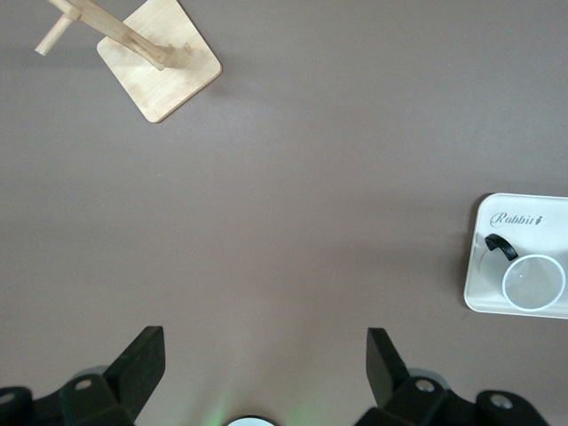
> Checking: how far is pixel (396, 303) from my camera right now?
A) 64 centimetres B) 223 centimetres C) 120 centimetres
A
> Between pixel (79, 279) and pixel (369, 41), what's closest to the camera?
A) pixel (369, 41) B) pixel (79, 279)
A
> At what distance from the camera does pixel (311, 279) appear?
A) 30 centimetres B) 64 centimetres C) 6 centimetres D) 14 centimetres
B
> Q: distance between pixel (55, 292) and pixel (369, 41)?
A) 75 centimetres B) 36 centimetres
A
